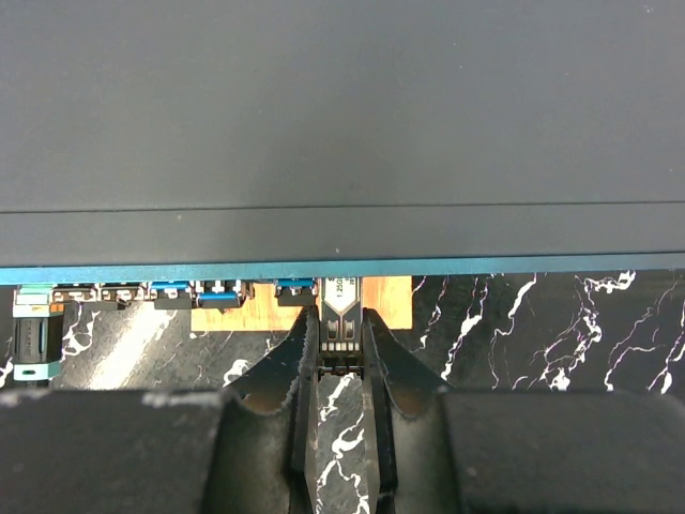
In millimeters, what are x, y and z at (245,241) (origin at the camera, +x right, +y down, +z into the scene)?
(-29, -6, 121)

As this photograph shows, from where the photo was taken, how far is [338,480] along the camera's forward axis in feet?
1.40

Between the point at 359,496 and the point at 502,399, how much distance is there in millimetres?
457

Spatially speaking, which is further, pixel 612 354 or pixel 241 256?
pixel 612 354

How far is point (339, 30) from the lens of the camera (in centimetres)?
12.8

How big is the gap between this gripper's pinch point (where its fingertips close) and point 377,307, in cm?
28.5

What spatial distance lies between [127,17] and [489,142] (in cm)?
11.6

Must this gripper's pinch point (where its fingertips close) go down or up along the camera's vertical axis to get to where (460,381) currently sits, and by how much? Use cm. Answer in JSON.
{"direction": "down", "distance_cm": 10.9}

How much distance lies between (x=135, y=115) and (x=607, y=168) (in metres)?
0.14

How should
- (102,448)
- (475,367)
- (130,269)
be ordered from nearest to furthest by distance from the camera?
(102,448) < (130,269) < (475,367)

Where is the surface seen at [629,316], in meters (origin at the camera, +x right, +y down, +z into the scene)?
(0.322, 0.062, 0.472)

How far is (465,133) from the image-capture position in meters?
0.13

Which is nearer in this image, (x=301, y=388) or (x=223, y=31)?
(x=301, y=388)

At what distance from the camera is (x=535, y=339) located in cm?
45.9

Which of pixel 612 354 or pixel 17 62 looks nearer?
pixel 17 62

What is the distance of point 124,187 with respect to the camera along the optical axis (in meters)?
0.12

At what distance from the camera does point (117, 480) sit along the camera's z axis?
0.098 feet

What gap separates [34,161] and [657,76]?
19.2 centimetres

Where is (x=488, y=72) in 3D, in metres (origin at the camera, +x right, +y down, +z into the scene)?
(0.044, -0.059, 0.130)

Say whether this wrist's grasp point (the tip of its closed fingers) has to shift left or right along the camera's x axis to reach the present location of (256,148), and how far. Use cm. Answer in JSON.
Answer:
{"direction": "left", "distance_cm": 2.5}

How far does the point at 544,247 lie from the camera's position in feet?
0.41

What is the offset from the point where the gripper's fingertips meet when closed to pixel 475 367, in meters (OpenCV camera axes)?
(0.140, 0.095, 0.300)

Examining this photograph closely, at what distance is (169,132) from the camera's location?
0.12m

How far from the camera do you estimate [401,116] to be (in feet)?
0.42

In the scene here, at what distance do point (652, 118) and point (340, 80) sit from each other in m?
0.10

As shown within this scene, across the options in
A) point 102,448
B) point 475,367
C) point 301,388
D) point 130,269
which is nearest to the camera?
point 102,448
